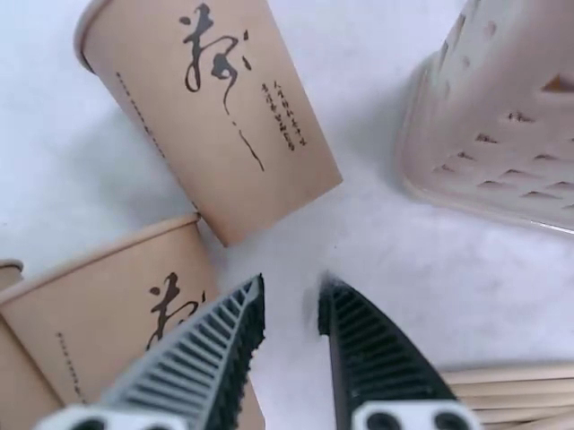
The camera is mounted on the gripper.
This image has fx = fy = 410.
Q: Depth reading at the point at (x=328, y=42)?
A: It's roughly 0.187 m from the lens.
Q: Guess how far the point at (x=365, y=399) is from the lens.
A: About 0.083 m.
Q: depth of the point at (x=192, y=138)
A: Around 0.128 m.
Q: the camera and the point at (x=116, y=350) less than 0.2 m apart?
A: Yes
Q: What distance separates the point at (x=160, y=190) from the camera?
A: The point at (x=160, y=190) sits about 0.188 m away.
